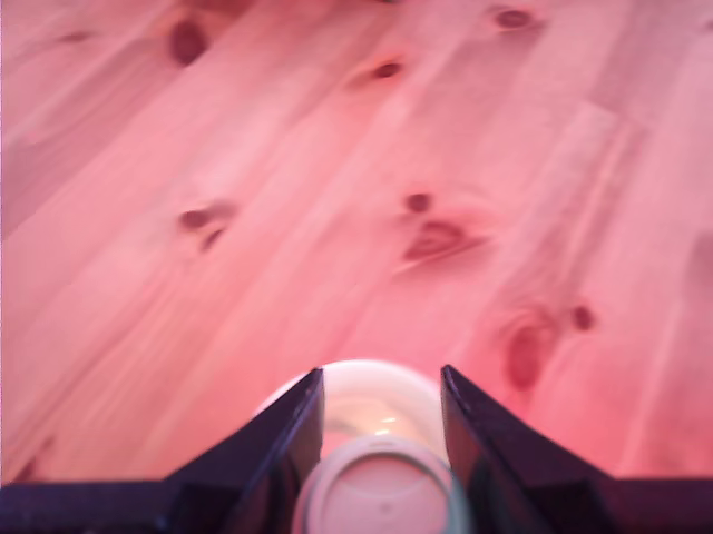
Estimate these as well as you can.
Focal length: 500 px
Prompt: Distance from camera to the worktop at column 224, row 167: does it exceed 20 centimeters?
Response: Yes.

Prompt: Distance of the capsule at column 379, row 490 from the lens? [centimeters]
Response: About 9.1 centimeters.

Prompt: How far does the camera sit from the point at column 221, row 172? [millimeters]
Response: Roughly 297 millimeters.

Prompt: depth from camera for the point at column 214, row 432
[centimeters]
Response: 23.5 centimeters from the camera.

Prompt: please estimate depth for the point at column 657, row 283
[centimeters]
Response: Its depth is about 27.9 centimeters.

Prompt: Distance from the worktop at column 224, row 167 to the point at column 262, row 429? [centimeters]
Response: About 23.3 centimeters apart.

